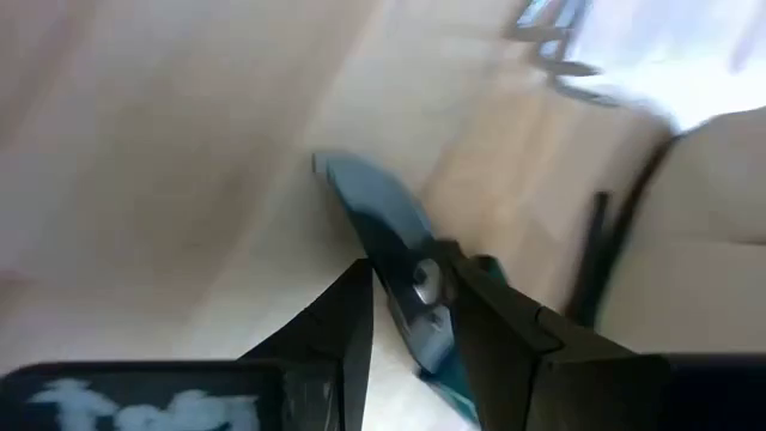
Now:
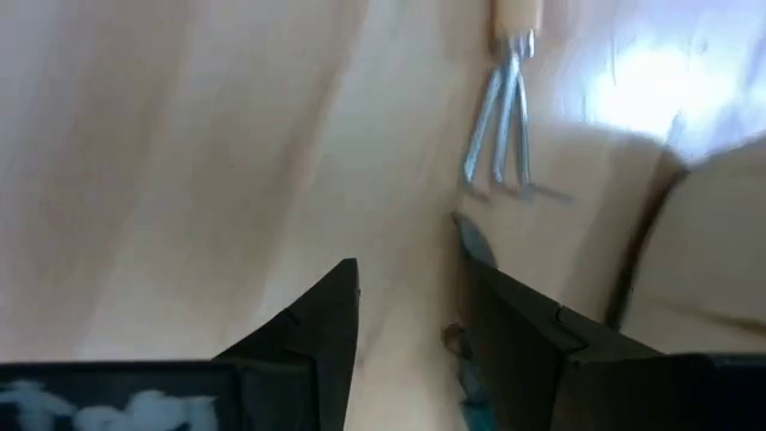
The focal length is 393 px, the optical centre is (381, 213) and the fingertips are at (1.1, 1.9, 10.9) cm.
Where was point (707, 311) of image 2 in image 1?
[722, 233]
